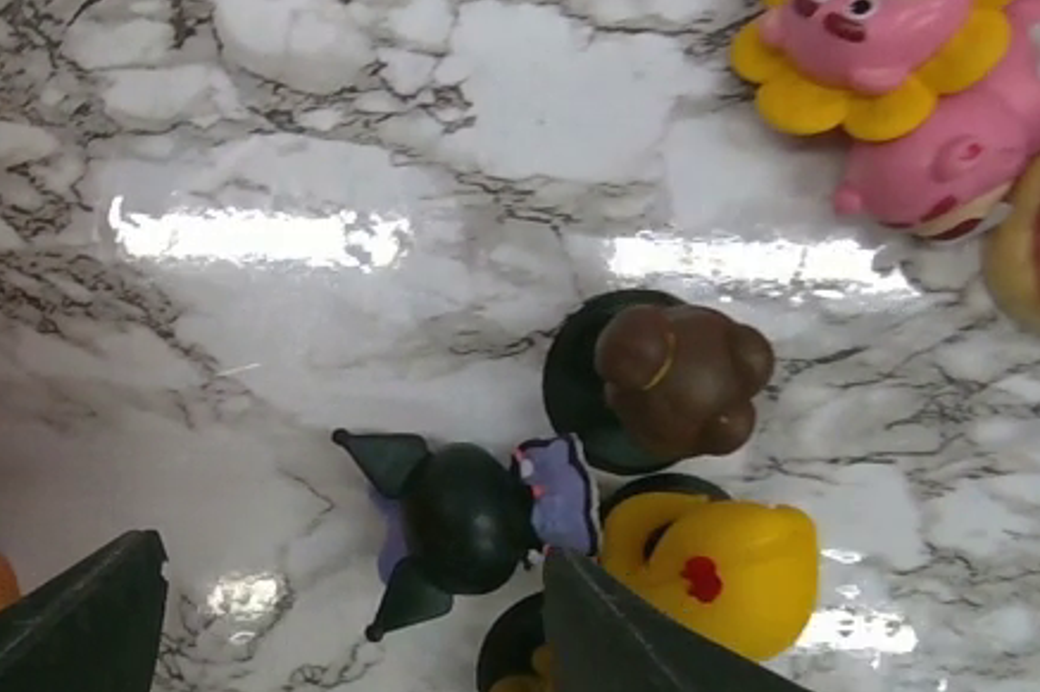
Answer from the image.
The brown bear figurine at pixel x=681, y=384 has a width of 3 cm.
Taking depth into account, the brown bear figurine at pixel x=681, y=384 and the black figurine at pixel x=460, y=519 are 6 cm apart.
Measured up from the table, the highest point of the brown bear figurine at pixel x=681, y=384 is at 6 cm.
